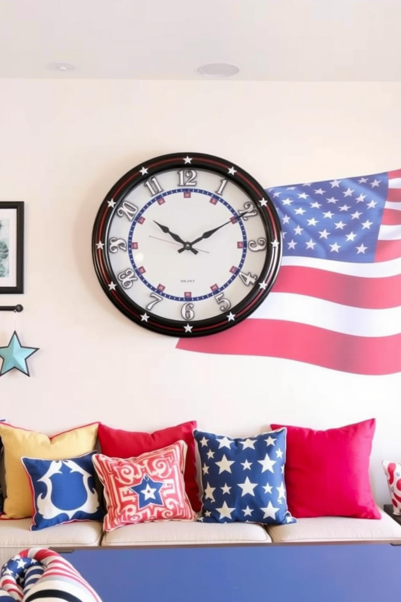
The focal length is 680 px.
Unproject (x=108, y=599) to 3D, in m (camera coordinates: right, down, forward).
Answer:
(-0.25, 0.81, 1.85)

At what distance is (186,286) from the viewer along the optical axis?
10.9 feet

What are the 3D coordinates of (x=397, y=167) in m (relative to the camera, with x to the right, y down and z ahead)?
(0.99, -0.67, 3.43)

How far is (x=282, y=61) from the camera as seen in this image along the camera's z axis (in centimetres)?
314

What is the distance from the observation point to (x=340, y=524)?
9.69ft

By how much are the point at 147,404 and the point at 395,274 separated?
139 centimetres

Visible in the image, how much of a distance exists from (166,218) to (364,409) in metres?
1.36

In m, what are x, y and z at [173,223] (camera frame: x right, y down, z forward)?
(-0.13, -0.38, 3.35)

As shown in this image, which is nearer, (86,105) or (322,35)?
(322,35)

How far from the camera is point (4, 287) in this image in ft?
10.9

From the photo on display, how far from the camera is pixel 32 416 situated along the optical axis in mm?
3314

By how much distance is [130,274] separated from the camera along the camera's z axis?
332cm

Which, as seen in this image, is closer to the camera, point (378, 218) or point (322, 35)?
point (322, 35)

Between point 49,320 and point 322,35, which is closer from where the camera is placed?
point 322,35

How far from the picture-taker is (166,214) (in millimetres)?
3354

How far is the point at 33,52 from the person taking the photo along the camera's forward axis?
9.89ft

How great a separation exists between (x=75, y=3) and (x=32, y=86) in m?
0.93

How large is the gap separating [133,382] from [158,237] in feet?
2.36

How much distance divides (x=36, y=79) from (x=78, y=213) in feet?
2.27

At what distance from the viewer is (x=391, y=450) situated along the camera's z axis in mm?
3369

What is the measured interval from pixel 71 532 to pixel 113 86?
2.10 m
